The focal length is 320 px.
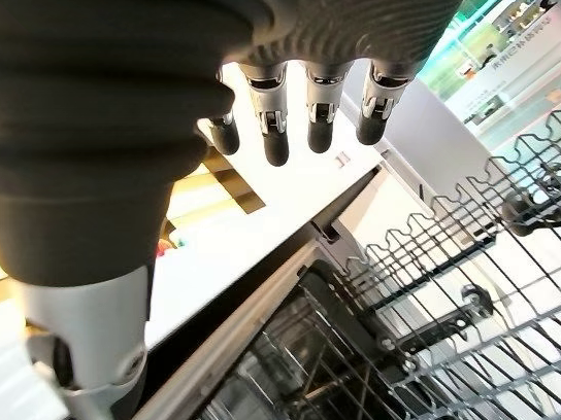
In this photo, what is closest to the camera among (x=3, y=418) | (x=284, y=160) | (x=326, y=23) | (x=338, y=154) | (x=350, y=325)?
(x=326, y=23)

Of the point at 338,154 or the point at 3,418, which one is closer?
the point at 3,418

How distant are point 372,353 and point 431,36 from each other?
0.425 metres

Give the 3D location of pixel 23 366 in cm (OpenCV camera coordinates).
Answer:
(-11.2, 6.9, 13.8)

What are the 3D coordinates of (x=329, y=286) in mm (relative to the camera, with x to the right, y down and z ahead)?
(72, 113, 470)

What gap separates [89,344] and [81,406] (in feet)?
0.054

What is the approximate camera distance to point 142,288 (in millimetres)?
68

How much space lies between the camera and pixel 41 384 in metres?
0.137

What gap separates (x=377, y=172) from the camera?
0.983 metres

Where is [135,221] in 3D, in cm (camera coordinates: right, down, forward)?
(-2.7, 0.2, 6.2)

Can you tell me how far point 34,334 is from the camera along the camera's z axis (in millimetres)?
61

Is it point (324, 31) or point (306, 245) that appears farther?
point (306, 245)

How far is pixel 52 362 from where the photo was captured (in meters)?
0.061

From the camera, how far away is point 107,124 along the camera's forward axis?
53 mm

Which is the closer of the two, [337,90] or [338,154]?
[337,90]

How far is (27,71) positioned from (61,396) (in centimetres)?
6.2

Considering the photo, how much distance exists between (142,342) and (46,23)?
0.063m

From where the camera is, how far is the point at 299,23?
7.7cm

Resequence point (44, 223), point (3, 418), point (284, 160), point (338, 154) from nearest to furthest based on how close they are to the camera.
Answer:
point (44, 223) → point (3, 418) → point (284, 160) → point (338, 154)

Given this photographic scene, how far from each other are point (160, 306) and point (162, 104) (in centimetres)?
16.2

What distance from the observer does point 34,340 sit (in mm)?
61

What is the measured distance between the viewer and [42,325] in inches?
2.35

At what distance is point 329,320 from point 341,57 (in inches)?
16.35
